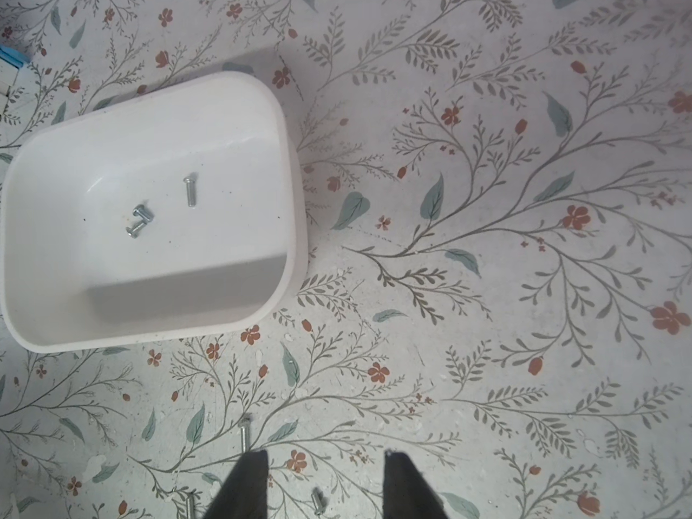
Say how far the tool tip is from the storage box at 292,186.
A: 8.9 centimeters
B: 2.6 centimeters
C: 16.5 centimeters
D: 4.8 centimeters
C
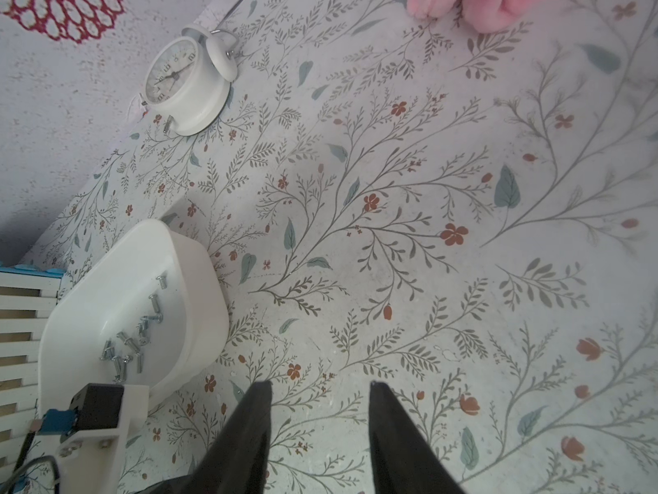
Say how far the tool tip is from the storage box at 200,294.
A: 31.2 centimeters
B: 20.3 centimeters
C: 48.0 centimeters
B
